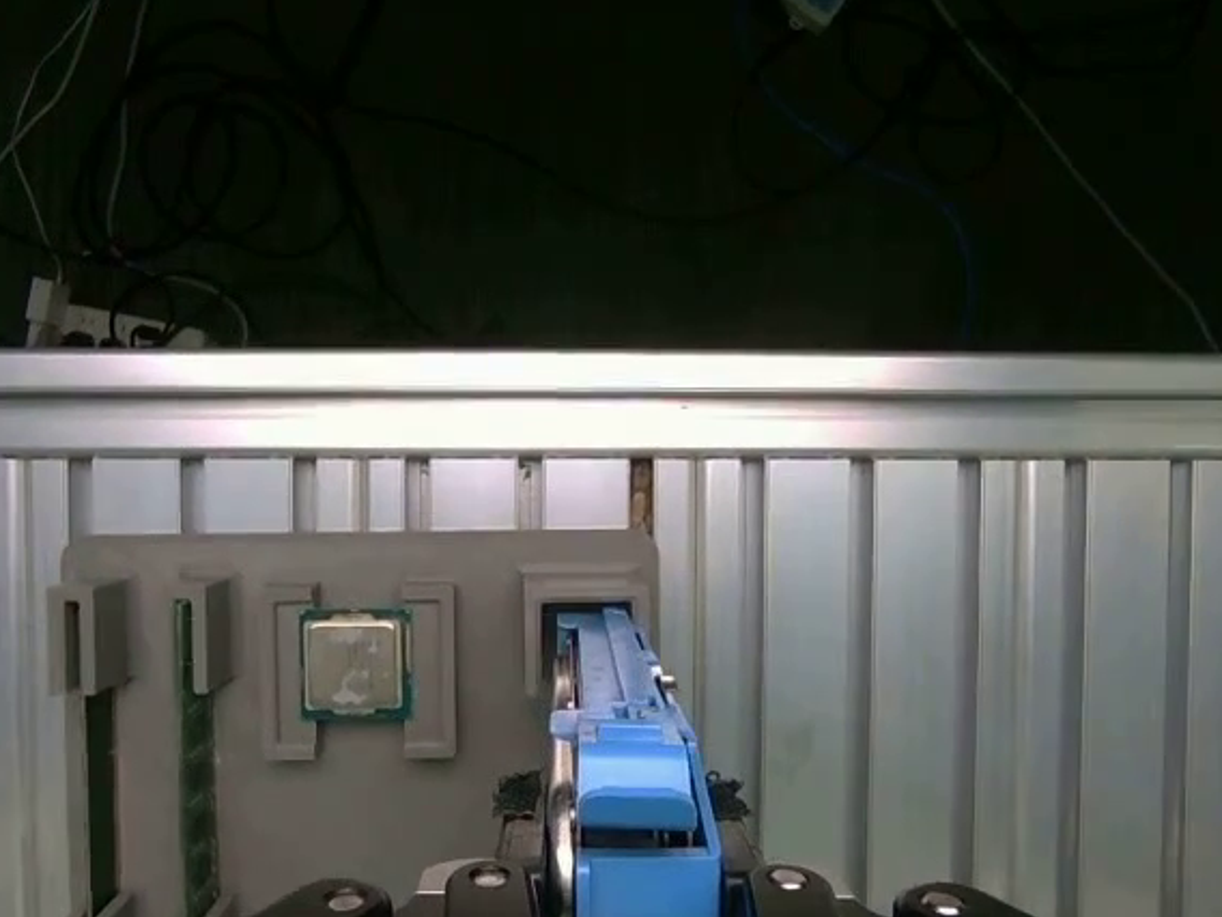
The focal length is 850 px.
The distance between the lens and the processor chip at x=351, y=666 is 28.1 cm.
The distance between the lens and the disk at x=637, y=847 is 12.4 cm.
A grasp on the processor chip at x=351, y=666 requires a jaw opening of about 3.6 cm.
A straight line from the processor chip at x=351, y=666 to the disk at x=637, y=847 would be 17.6 cm long.
